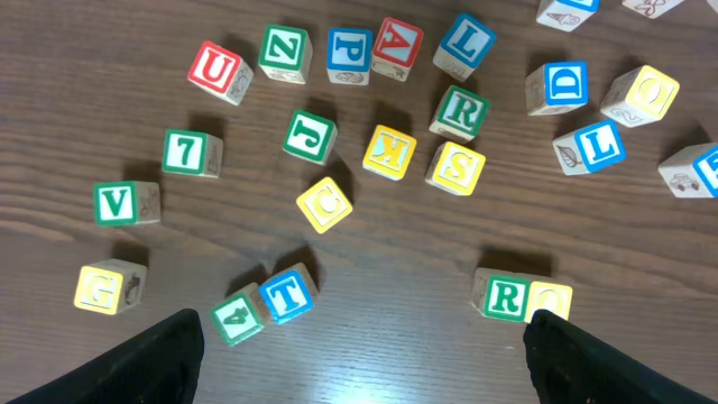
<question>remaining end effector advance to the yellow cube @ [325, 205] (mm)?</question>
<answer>About 156mm along the axis.</answer>
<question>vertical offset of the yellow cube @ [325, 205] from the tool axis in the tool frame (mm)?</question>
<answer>Shift 42mm down.</answer>
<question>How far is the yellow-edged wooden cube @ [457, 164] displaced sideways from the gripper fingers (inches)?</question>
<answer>My estimate is 3in right.</answer>
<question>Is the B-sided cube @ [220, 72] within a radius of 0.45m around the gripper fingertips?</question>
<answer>yes</answer>
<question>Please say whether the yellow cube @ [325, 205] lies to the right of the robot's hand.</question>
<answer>no</answer>
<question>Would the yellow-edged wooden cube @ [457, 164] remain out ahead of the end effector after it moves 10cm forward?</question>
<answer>yes</answer>
